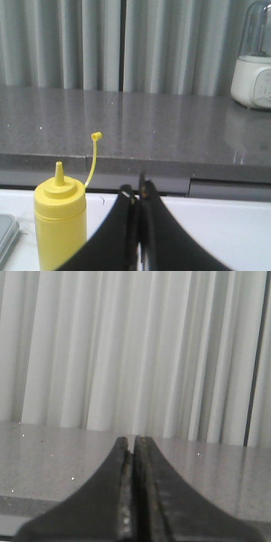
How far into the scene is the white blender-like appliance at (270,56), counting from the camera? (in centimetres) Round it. 98 centimeters
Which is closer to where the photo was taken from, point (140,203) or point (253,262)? point (140,203)
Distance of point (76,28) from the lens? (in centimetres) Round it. 114 centimeters
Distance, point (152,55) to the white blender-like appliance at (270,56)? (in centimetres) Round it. 43 centimeters
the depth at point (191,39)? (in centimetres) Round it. 111 centimeters
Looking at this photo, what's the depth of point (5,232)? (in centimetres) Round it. 45 centimeters
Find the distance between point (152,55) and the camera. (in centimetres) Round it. 114 centimeters
